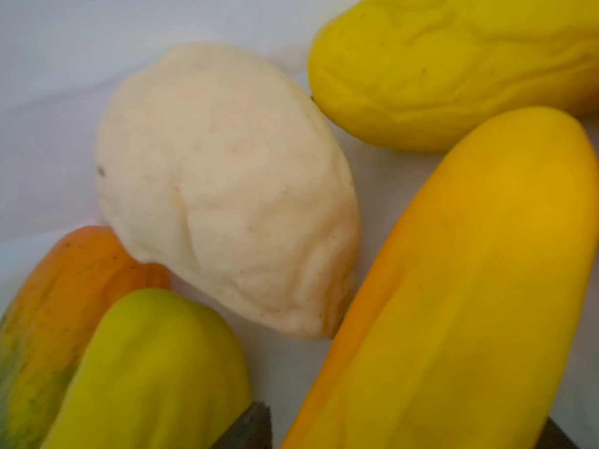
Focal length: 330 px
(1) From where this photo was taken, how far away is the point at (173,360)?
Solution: About 10.2 centimetres.
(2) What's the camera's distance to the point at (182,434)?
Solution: About 9.9 centimetres.
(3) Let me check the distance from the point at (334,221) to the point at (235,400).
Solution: About 6.2 centimetres.
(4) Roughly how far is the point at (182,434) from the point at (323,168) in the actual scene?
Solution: About 7.6 centimetres.
